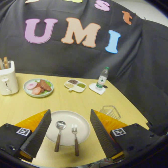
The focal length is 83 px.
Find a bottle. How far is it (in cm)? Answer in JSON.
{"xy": [102, 78], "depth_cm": 64.1}
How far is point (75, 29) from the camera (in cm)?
64.5
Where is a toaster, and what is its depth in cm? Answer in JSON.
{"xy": [6, 79], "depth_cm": 32.5}
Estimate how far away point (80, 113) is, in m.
0.400
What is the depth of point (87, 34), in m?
0.698
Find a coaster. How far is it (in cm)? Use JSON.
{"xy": [96, 89], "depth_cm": 68.6}
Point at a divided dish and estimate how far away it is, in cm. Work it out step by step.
Location: (75, 85)
Edge pixels: (65, 82), (84, 89)
Size in pixels = √((84 − 65)² + (89 − 82)²) = 20 px
True size ≈ 16.4 cm
Distance = focal length × true size / size in pixels = 83 × 16.4 / 20 = 68.1 cm
